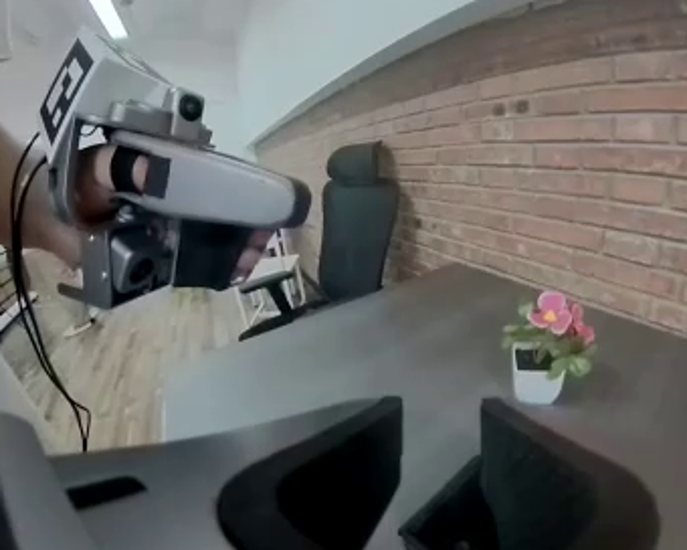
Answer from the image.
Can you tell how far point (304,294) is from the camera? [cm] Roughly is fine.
Somewhere near 233 cm.
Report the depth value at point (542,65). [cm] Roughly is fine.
Approximately 48 cm.
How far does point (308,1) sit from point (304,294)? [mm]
Just about 1844 mm.
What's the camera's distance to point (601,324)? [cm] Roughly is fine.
Its depth is about 47 cm.
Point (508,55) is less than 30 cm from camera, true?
No
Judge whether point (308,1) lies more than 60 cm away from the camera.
Yes
